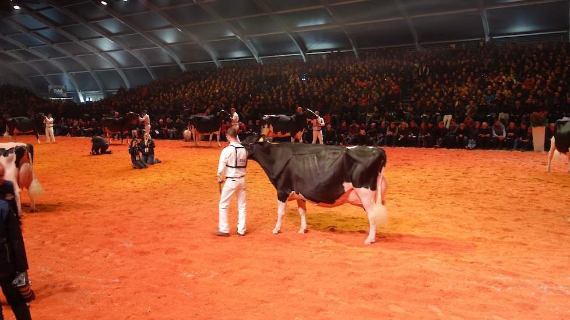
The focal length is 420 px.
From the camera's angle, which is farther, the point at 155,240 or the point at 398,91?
the point at 398,91

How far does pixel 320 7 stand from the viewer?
27.1 m

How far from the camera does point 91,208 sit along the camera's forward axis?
9227 mm

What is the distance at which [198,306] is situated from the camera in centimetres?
448

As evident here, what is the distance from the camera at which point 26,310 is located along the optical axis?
369 cm

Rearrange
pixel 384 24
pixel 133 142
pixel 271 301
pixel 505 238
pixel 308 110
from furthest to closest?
pixel 384 24 → pixel 308 110 → pixel 133 142 → pixel 505 238 → pixel 271 301

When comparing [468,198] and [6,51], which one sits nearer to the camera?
[468,198]

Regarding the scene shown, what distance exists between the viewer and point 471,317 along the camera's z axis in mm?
4008

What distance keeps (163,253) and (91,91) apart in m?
47.3

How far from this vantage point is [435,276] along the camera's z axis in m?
5.01

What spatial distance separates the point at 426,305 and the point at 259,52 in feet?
108

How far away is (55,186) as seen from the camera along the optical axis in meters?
11.9

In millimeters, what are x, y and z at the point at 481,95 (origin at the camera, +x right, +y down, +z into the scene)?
(9388, -3074, 20094)

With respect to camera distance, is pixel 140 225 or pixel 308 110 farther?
pixel 308 110

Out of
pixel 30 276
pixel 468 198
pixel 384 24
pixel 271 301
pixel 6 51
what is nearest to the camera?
pixel 271 301

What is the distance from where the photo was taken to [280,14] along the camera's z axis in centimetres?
2933

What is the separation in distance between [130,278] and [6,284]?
73.2 inches

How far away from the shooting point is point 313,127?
64.0 ft

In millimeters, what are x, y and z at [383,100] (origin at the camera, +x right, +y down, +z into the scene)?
(5294, -3170, 22562)

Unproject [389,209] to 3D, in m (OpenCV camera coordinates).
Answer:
(2.14, 1.01, 8.66)

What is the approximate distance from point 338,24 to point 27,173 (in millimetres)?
24031

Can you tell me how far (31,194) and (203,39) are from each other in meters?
29.2

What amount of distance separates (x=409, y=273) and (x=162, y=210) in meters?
5.58
